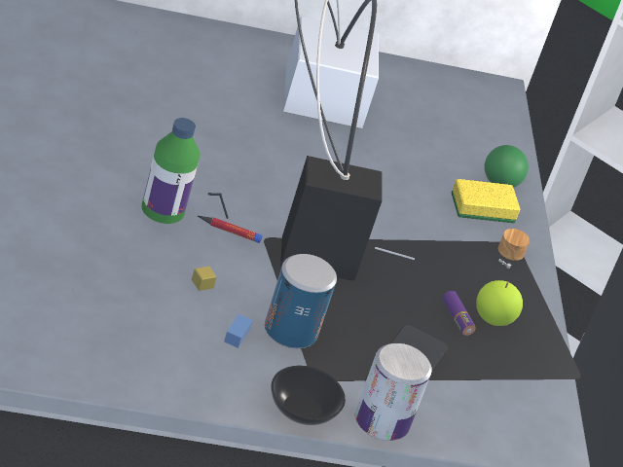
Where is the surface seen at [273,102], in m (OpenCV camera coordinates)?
(-0.059, -0.201, 3.096)

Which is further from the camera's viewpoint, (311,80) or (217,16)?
(217,16)

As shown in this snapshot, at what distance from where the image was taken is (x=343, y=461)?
3.884 meters

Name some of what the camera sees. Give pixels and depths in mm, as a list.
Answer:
- bottle (171, 174): 2755 mm
- block (238, 331): 2646 mm

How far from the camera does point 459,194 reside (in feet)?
9.802

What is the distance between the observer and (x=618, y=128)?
398.0cm

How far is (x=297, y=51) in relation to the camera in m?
3.061

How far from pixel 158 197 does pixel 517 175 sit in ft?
1.899

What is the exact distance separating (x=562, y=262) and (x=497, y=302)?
131.8cm

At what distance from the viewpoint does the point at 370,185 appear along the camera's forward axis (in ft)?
8.985

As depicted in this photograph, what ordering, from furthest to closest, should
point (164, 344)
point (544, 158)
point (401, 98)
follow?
1. point (544, 158)
2. point (401, 98)
3. point (164, 344)

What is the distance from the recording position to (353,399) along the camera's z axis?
2628 mm

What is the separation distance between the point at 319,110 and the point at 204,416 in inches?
17.70

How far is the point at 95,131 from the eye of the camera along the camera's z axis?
2931mm

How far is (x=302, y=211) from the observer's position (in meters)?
2.736

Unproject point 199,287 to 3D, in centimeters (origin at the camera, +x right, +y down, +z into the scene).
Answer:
(-15.2, 7.3, 271.3)

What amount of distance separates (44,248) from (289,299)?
347mm

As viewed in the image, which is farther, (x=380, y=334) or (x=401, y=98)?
(x=401, y=98)
